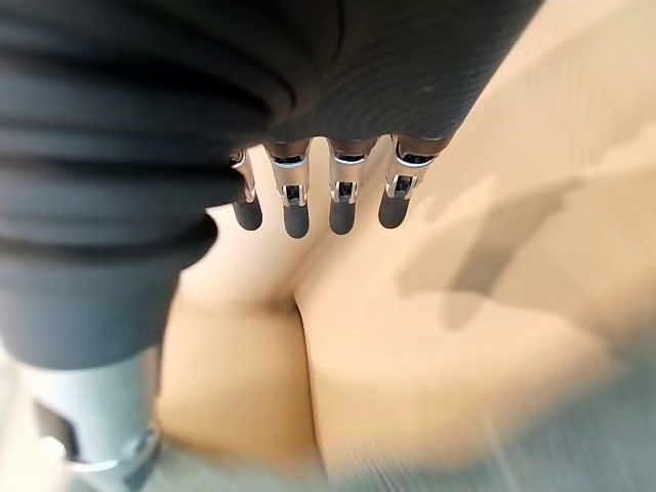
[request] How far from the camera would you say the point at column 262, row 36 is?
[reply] 40 millimetres
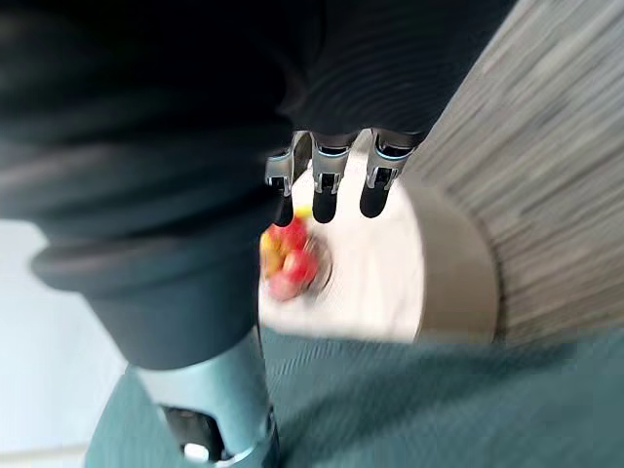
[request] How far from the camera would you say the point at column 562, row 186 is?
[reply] 521 millimetres
